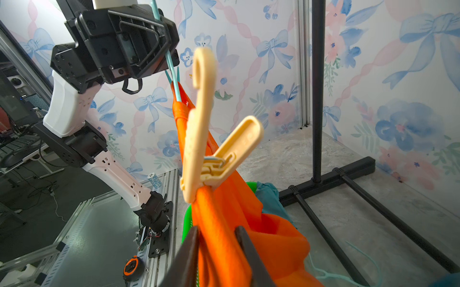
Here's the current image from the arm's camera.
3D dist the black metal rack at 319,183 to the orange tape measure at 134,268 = 62.0 cm
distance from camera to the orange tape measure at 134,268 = 48.5 cm
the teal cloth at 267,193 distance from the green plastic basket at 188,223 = 24.5 cm
